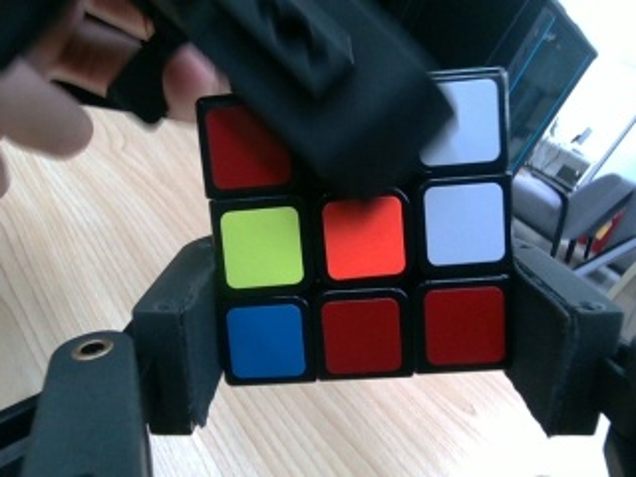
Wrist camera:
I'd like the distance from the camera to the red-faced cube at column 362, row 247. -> 7.8 centimeters
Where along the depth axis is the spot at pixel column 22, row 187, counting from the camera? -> 27.5 centimeters
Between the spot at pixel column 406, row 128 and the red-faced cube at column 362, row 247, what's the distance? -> 2.2 centimeters
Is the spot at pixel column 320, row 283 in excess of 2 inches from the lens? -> yes
